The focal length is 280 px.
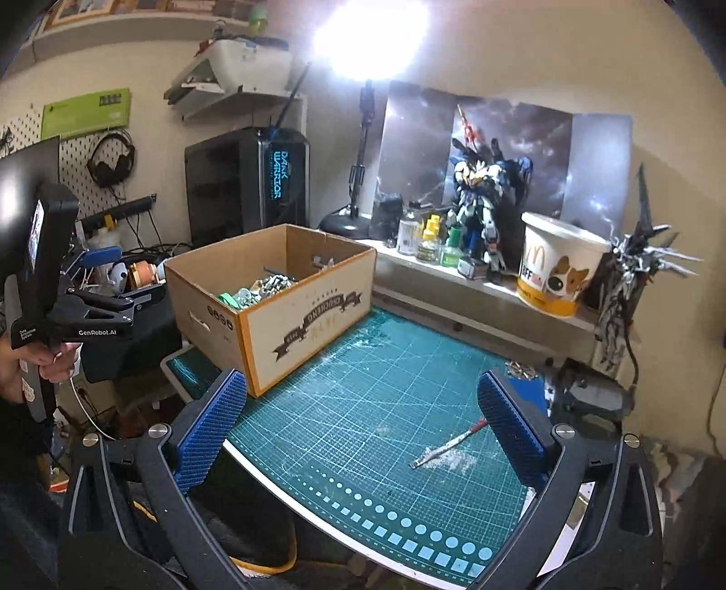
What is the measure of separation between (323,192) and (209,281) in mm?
468

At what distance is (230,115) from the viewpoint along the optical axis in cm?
85.7

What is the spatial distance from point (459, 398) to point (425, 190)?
45.2cm

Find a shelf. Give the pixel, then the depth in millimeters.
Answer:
[477,286], 489 millimeters

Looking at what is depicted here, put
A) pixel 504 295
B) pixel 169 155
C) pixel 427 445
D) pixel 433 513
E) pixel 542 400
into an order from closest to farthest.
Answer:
pixel 433 513 < pixel 427 445 < pixel 542 400 < pixel 504 295 < pixel 169 155

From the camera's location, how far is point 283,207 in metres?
0.701

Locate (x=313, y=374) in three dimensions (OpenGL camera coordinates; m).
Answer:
(-0.079, -0.136, -0.446)

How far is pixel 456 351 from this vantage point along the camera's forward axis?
1.736 feet

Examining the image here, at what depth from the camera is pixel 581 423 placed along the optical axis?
307mm

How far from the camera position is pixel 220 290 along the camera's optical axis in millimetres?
563

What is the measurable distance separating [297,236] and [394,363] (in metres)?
0.391

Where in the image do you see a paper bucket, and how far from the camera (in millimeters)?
(558, 268), 356 millimeters

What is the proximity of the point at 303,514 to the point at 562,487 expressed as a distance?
29.9 cm

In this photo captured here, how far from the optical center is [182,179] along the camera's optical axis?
0.907 m

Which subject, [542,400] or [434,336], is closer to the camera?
[542,400]

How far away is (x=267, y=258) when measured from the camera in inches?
26.12

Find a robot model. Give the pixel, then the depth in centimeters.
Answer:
(481, 204), 47.5 centimeters

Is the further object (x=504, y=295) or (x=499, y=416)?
(x=504, y=295)

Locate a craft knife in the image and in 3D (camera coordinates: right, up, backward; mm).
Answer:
[449, 443], at (123, -209, -334)

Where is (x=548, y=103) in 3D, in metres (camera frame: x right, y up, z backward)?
(0.410, 0.410, -0.402)

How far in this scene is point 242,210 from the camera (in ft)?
2.213
